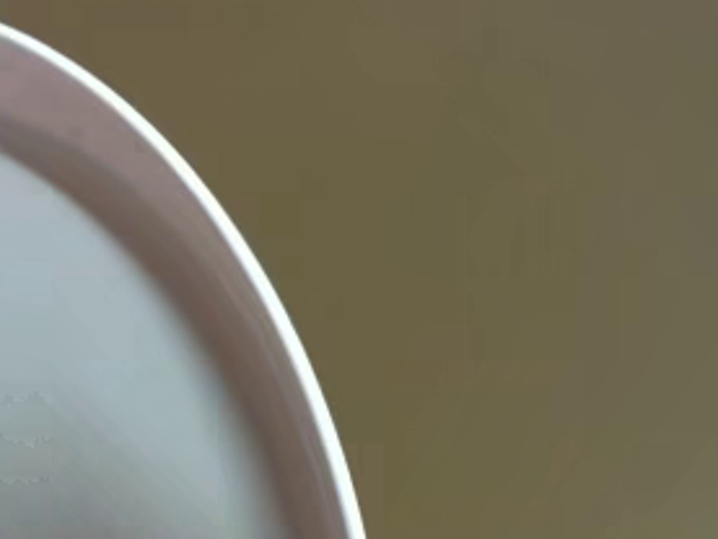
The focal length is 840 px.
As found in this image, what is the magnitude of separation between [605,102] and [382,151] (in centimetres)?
12.8

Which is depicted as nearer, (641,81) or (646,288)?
(641,81)

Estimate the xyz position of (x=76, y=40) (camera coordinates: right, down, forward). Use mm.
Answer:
(-154, -125, 471)

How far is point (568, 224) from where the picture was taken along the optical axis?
507 mm

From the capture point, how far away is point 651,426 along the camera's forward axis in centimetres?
56.2

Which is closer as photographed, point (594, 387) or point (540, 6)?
point (540, 6)

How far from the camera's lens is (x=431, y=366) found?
0.550 m

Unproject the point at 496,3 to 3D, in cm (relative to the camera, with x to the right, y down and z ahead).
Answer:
(7.4, -14.1, 45.5)

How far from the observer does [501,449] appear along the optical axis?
0.574 m

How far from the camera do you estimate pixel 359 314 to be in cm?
53.6

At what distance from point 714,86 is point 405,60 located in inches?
6.78

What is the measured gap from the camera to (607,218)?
19.85 inches

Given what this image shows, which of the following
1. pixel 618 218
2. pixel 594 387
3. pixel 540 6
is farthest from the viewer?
pixel 594 387

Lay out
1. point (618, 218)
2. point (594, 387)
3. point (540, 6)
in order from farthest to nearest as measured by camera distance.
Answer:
1. point (594, 387)
2. point (618, 218)
3. point (540, 6)

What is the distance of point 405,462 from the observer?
58.2cm

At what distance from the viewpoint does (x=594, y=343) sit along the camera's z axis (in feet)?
1.766

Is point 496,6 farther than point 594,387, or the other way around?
point 594,387

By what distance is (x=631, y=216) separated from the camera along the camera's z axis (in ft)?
1.650

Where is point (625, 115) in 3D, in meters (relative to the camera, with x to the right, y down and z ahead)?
(0.151, -0.086, 0.478)

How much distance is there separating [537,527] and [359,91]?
1.109 feet

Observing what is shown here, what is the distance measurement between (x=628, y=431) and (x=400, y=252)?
0.673ft

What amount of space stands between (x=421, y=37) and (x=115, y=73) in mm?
170
